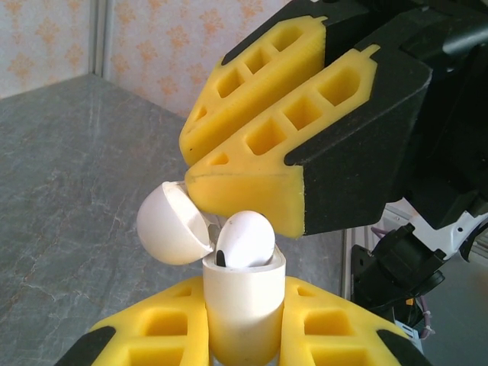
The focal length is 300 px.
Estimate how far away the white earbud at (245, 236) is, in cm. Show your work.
True size ≈ 1.4 cm
Opposite edges: (245, 211), (245, 267)
Apparent size = 267 - 211 = 56 px
Distance from the camera = focal length · true size / apparent size = 300 · 1.4 / 56 = 7.5 cm
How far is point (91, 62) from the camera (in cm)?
77.2
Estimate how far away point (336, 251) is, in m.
0.562
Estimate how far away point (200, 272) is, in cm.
42.6
